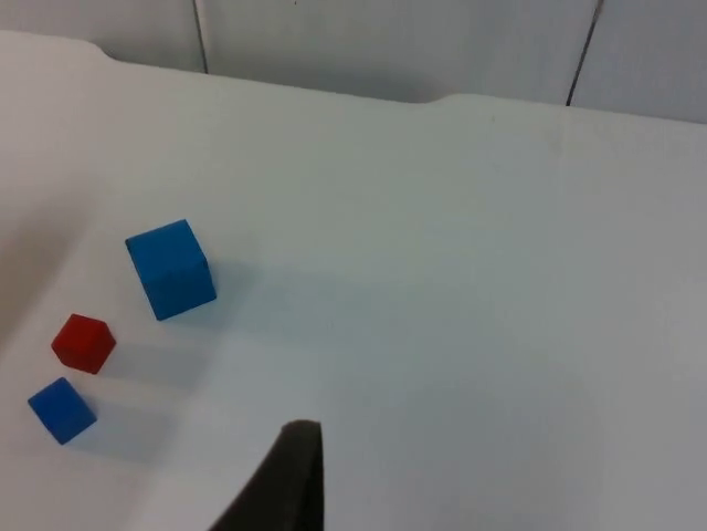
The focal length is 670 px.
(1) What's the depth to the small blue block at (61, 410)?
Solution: Approximately 45.8 cm.
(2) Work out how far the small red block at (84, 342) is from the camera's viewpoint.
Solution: Approximately 48.8 cm.
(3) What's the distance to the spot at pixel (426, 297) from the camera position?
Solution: Approximately 55.6 cm.
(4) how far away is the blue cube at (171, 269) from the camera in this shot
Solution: Approximately 50.4 cm.
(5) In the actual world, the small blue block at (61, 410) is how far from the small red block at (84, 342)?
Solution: Approximately 5.3 cm.
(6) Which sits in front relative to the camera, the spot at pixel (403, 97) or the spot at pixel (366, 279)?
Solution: The spot at pixel (366, 279).
